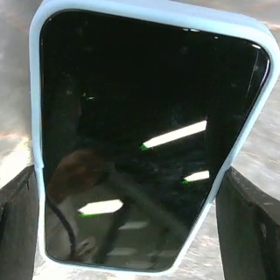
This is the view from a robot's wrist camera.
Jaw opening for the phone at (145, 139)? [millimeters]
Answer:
76 mm.
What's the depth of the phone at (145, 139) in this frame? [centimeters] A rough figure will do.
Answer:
12 cm.
